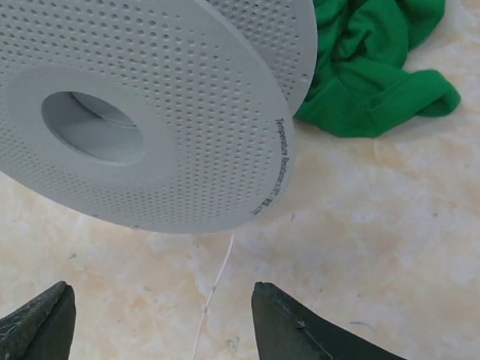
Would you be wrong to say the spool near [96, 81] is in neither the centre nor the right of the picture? no
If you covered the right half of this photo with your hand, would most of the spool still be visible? yes
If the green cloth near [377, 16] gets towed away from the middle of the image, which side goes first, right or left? right
